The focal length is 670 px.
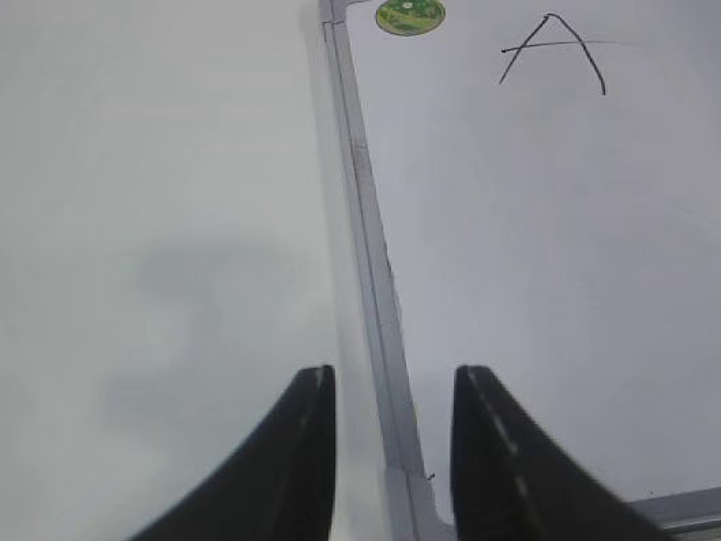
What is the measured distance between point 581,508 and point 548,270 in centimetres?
32.3

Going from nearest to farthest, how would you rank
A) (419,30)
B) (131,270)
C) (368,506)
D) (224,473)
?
(224,473) < (368,506) < (131,270) < (419,30)

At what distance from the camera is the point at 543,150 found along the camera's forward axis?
442mm

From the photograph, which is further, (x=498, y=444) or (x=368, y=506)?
(x=368, y=506)

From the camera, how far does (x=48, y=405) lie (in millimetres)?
381

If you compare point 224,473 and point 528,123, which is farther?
point 528,123

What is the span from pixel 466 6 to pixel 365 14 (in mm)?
84

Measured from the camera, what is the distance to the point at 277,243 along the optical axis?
0.431 metres

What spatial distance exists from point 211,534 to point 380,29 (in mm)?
520

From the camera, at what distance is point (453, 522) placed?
12.26 inches

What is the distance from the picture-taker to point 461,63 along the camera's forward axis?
1.651 ft

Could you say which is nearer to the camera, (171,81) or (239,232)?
(239,232)

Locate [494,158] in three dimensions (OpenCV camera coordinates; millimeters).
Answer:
(89, -75, 443)

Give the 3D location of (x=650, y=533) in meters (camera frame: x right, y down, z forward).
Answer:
(0.030, 0.027, 0.071)

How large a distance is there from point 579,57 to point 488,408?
1.492 feet

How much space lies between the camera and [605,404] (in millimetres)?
337

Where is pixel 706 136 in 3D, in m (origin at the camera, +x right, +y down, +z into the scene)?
(0.228, -0.088, 0.434)

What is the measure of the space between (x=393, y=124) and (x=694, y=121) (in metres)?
0.203

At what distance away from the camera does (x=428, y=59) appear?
0.510m

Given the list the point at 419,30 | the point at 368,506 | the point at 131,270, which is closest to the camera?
the point at 368,506

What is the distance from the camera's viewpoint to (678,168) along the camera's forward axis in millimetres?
421

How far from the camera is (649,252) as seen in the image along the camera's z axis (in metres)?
0.386

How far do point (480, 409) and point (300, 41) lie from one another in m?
0.507
